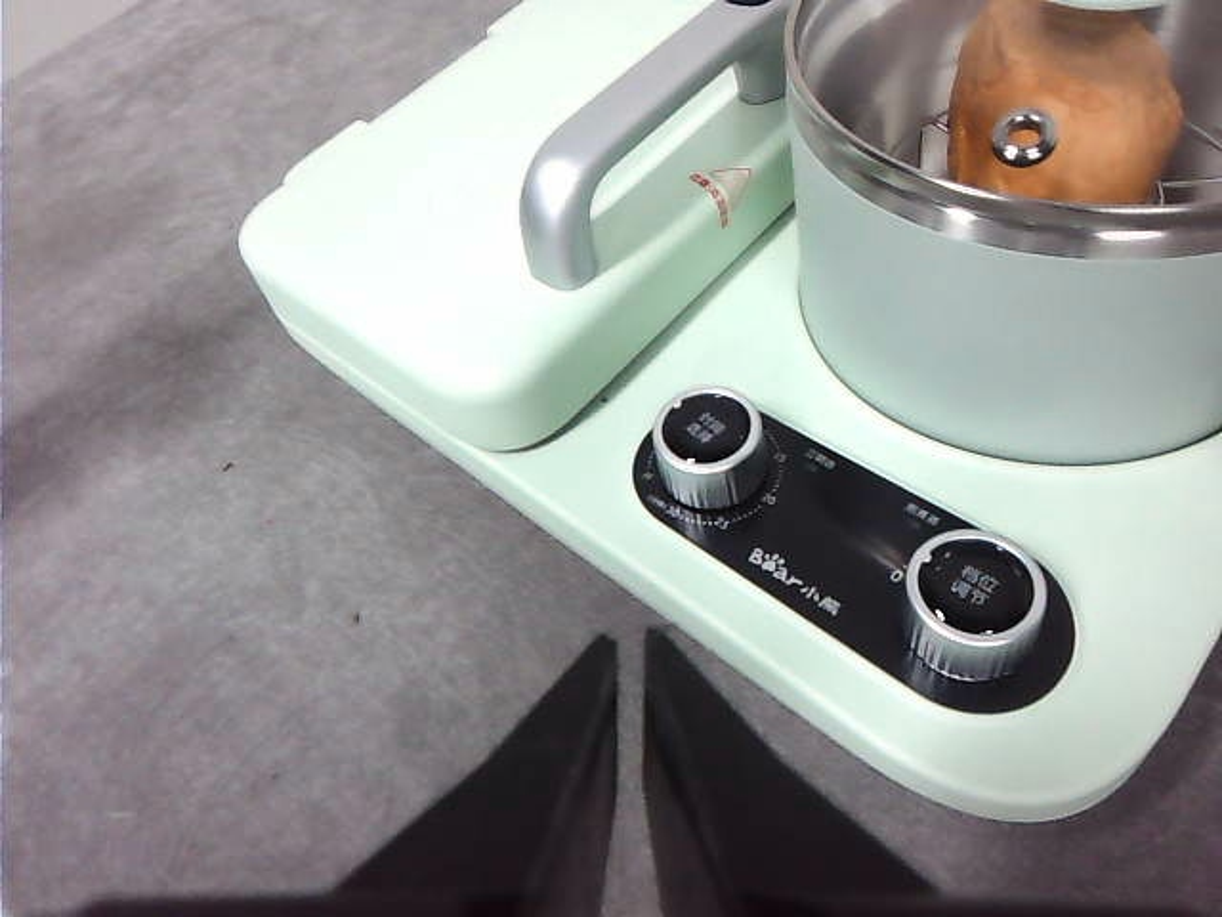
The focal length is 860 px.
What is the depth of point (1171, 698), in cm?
21.0
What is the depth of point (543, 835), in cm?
7.3
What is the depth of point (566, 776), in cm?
8.3
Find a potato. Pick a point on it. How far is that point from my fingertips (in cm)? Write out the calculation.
Where the fingertips would meet: at (633, 662), depth ≈ 12.3 cm
Potato: at (1064, 98), depth ≈ 21.9 cm
Ahead = object depth - fingertip depth = 21.9 - 12.3 = 9.6 cm
Right of the fingertips ≈ 11.0 cm
Down from the fingertips ≈ -12.0 cm
Distance = √(ahead² + right² + down²) = √(9.6² + 11.0² + (-12.0)²) = 18.9 cm
